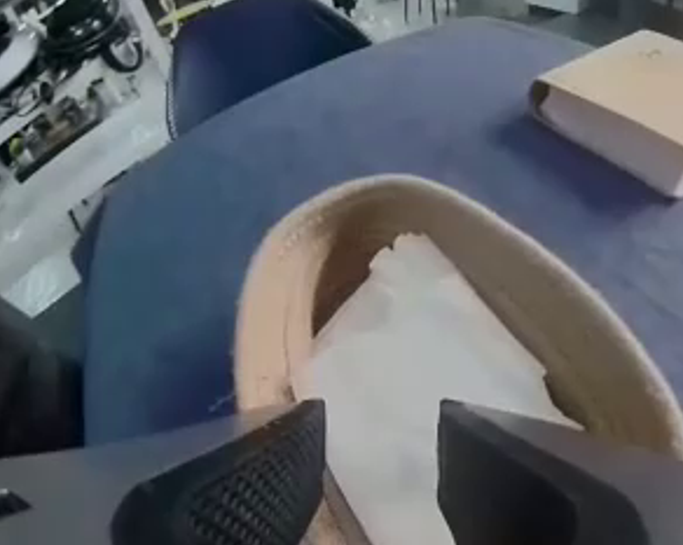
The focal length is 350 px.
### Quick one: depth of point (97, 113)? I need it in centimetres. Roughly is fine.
167 cm

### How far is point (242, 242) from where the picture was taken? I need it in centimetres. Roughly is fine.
28 cm

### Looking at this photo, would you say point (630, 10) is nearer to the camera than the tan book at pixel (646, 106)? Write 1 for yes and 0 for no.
0

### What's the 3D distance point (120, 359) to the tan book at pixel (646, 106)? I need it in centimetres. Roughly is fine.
46 cm

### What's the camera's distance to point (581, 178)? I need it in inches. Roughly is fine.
9 in

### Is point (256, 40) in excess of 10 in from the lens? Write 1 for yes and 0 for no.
1

